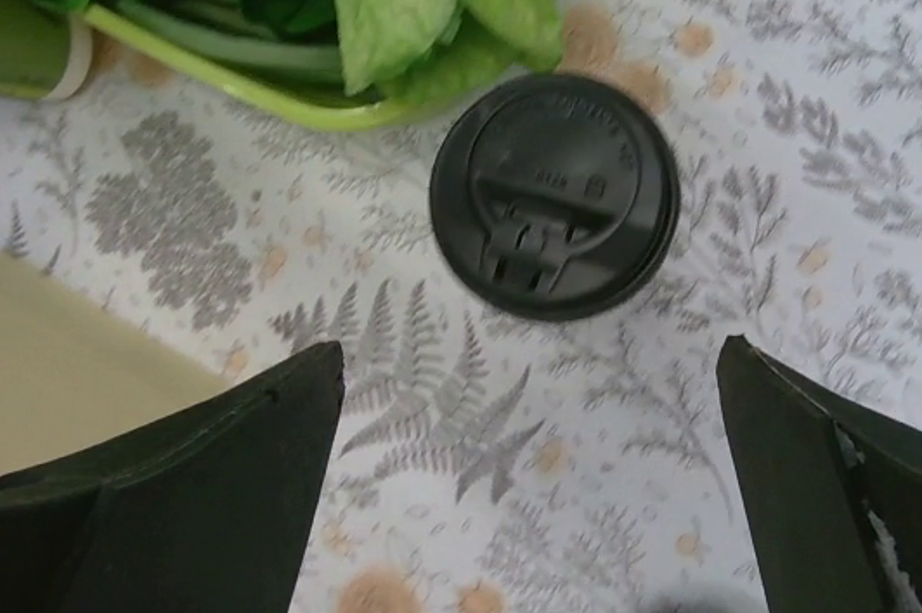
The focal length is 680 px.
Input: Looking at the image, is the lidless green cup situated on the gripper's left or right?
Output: Left
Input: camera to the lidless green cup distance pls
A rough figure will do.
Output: Approximately 360 mm
